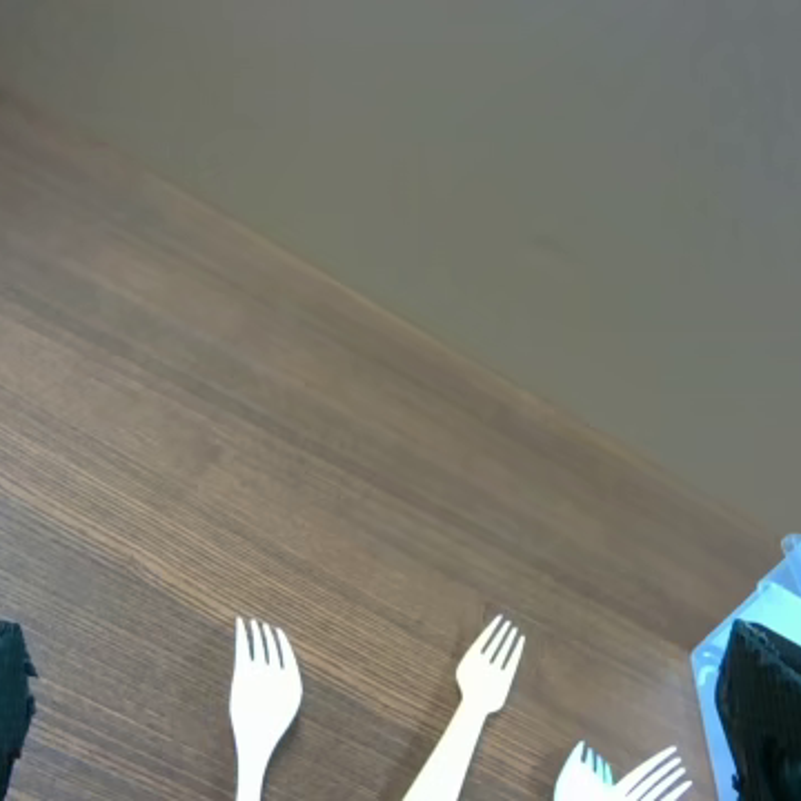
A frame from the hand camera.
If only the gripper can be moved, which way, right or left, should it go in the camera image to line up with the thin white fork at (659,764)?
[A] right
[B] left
[A]
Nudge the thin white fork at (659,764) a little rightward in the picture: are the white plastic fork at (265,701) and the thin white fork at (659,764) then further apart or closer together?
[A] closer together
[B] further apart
[B]
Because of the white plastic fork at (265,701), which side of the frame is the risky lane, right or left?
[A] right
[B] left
[B]
